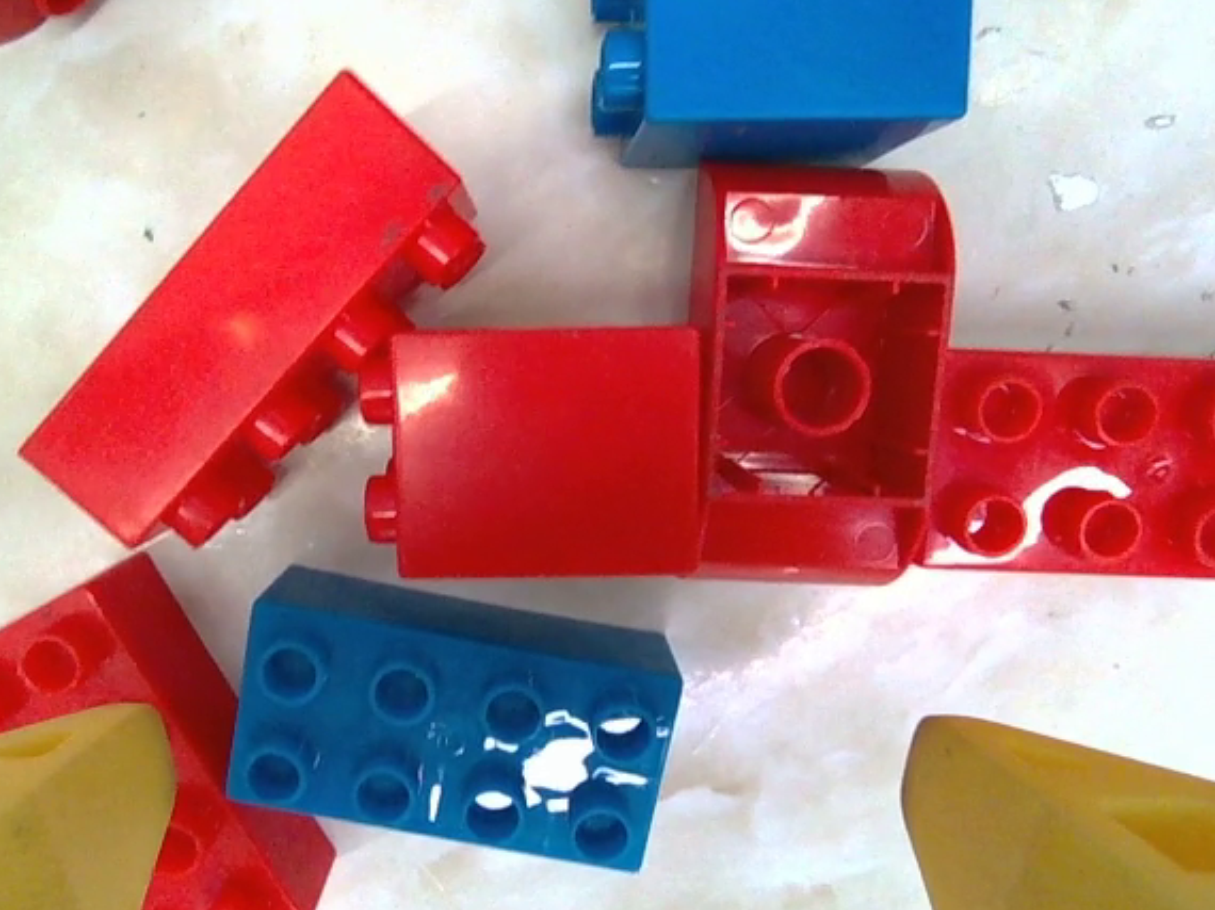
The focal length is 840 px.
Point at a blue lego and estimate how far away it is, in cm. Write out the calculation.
Pixel: (440, 717)
Endpoints: (244, 680), (666, 756)
Size in the image = √((666 − 244)² + (756 − 680)²) = 429 px
Real size ≈ 6.1 cm
Distance = focal length × real size / size in the image = 840 × 6.1 / 429 = 11.9 cm
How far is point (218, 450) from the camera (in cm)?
10.6
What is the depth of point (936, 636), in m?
0.140
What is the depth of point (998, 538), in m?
0.115
